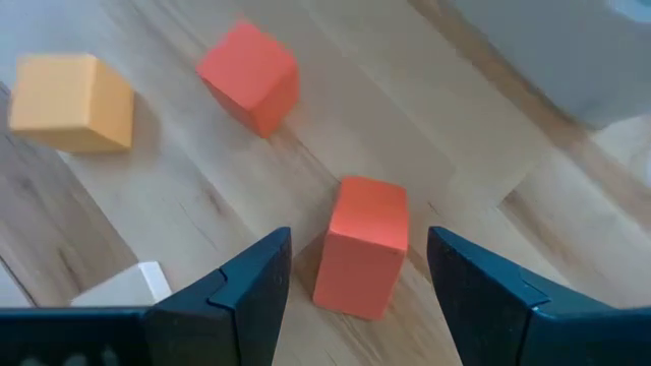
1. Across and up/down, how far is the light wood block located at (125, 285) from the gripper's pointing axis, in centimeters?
Move 9.1 cm left and 2.6 cm down.
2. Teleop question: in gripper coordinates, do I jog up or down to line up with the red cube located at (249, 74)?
Shift up.
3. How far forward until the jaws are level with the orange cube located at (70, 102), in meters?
Estimated 0.031 m.
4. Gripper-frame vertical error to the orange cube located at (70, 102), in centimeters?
The gripper should go 4.1 cm up.
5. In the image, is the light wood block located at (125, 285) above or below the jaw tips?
The light wood block located at (125, 285) appears below the jaw tips in the image.
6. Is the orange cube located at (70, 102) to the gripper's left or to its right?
That's left.
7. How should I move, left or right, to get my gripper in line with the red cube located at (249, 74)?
From what I can see, left.
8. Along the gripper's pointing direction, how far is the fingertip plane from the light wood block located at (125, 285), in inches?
Close to 0.4 in.
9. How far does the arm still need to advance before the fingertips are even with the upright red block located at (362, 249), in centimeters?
Approximately 0.8 cm.
